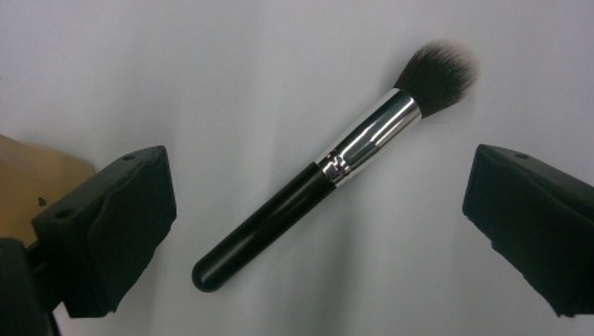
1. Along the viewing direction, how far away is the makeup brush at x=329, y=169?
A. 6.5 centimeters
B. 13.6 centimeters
B
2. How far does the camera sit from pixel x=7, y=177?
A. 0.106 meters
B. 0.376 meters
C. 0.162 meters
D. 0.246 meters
A
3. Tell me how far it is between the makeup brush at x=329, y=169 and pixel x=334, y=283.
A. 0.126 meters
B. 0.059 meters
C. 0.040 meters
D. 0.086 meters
B
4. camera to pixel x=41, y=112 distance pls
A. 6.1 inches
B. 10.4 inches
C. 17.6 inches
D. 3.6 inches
A
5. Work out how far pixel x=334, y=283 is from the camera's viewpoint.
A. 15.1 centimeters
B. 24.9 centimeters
A
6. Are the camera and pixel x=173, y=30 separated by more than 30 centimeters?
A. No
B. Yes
A
